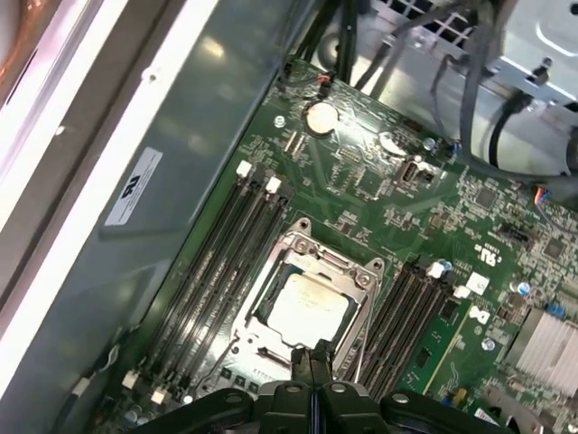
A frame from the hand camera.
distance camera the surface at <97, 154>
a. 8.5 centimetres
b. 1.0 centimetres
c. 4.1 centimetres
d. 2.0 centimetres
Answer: a. 8.5 centimetres
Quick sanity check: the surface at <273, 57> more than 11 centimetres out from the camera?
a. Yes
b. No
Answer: a. Yes
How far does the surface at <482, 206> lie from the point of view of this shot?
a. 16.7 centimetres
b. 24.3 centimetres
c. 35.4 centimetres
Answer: b. 24.3 centimetres
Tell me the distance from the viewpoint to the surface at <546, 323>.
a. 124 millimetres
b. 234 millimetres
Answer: b. 234 millimetres
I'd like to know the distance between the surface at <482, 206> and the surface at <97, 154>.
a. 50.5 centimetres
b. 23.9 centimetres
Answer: b. 23.9 centimetres
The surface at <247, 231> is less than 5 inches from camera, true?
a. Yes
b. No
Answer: b. No
